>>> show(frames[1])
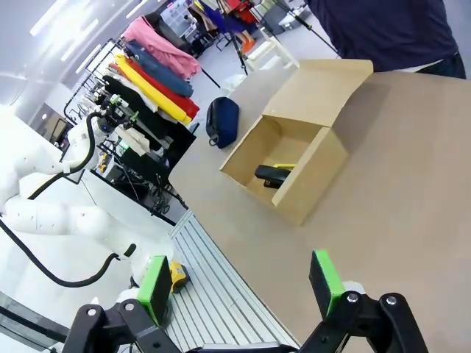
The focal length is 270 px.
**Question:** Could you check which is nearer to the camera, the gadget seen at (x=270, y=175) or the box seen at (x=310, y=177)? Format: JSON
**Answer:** {"result": "box"}

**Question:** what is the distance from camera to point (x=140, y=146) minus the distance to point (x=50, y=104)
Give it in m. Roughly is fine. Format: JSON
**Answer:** {"result_m": -3.0}

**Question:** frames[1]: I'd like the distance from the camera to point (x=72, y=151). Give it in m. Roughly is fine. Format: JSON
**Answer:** {"result_m": 0.9}

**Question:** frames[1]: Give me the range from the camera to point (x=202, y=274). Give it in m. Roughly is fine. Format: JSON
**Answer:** {"result_m": 0.8}

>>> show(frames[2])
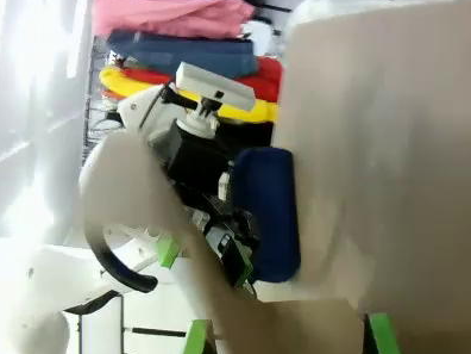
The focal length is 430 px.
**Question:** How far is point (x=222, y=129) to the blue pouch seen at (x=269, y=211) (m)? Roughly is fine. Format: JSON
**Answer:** {"result_m": 1.2}

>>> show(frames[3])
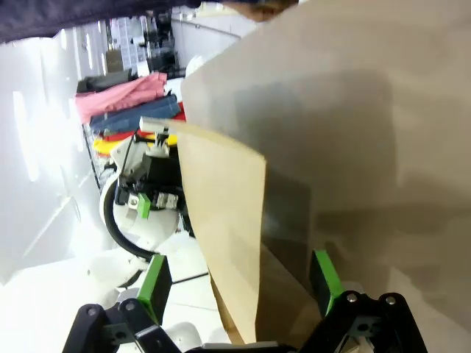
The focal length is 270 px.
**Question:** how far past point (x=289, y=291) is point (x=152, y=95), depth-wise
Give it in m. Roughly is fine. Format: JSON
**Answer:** {"result_m": 1.4}

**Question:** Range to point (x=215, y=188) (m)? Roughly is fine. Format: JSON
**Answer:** {"result_m": 0.2}

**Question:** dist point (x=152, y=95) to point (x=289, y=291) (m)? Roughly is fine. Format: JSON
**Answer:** {"result_m": 1.7}

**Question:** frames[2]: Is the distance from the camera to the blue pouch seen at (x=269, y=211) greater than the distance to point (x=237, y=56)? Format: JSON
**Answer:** {"result": false}

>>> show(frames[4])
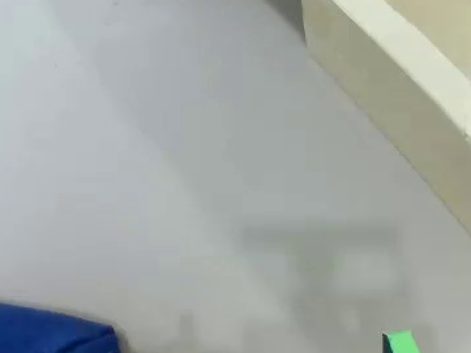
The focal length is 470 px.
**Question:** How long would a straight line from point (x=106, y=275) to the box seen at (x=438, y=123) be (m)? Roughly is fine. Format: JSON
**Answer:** {"result_m": 0.2}

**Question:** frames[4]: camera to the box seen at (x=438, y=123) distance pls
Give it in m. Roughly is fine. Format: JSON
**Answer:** {"result_m": 0.2}

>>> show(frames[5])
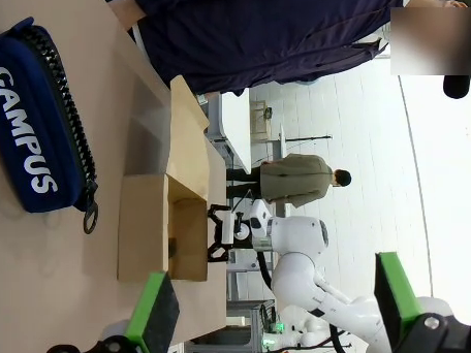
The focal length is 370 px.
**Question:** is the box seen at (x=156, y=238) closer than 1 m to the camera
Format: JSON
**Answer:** {"result": true}

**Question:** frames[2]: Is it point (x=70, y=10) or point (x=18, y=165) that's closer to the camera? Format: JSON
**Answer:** {"result": "point (x=18, y=165)"}

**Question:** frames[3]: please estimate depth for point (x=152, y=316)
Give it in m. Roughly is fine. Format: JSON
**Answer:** {"result_m": 0.1}

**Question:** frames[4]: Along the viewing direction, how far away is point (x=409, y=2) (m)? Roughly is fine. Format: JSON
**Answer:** {"result_m": 0.3}

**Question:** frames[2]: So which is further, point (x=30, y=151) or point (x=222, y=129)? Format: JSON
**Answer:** {"result": "point (x=30, y=151)"}

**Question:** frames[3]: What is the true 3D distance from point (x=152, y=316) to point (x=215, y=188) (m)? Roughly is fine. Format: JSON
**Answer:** {"result_m": 0.1}

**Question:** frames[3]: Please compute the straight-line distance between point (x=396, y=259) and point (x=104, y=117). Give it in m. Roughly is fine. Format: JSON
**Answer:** {"result_m": 1.9}

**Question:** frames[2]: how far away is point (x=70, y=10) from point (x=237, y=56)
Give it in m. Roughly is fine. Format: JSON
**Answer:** {"result_m": 3.7}

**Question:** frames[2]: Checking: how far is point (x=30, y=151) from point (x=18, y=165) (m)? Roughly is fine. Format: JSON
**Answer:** {"result_m": 0.3}

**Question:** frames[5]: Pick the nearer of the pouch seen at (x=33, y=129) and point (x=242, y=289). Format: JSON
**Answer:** {"result": "pouch seen at (x=33, y=129)"}

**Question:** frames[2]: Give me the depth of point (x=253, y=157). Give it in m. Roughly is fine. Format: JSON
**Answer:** {"result_m": 0.7}

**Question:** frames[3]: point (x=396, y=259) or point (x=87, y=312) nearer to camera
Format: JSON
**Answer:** {"result": "point (x=87, y=312)"}

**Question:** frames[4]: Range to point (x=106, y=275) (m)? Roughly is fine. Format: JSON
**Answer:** {"result_m": 0.3}

